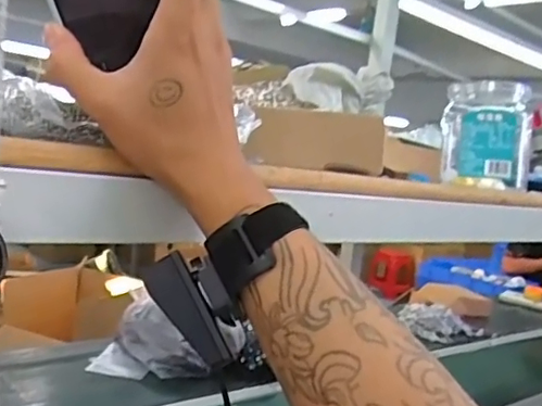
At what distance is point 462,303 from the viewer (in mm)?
2688

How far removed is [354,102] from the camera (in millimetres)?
1093

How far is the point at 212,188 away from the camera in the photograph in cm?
36.1

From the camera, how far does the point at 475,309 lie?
2694 millimetres

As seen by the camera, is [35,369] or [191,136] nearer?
[191,136]

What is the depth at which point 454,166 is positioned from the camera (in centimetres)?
80.7

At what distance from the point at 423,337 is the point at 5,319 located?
1721 mm

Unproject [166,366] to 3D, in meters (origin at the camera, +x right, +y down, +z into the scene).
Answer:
(-0.244, 0.383, 1.461)

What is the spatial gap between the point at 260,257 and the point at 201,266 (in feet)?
0.151

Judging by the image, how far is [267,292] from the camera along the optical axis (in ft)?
1.067

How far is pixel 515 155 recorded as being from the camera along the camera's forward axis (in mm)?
773

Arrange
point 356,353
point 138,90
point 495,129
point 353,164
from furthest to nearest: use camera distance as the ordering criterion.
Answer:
point 495,129
point 353,164
point 138,90
point 356,353

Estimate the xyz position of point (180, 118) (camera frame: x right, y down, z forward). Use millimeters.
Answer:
(-51, -47, 350)

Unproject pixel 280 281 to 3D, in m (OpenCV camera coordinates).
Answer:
(0.005, 0.041, 0.324)

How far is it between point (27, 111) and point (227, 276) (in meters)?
0.145

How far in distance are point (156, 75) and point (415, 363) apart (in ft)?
0.665

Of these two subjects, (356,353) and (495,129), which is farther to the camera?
(495,129)

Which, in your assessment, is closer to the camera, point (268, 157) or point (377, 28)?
point (268, 157)

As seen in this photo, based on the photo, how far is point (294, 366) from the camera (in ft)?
1.015

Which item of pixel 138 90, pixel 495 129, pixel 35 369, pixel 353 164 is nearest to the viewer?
pixel 138 90

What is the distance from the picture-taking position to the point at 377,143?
55.6cm

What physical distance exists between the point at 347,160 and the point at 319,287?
0.240m

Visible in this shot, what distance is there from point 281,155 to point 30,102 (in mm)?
258
